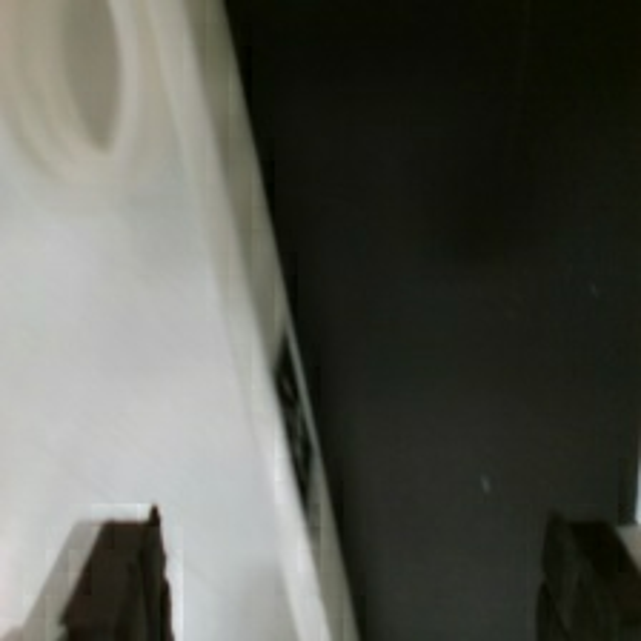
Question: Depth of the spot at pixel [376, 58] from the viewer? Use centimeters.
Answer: 11.1 centimeters

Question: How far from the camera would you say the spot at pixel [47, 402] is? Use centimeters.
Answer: 13.2 centimeters

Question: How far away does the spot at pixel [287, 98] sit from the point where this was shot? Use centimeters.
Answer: 11.4 centimeters

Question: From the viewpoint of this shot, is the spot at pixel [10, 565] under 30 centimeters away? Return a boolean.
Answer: true

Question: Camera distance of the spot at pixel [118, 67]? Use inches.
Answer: 4.5 inches

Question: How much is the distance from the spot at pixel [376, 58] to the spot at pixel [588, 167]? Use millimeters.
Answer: 55 millimeters

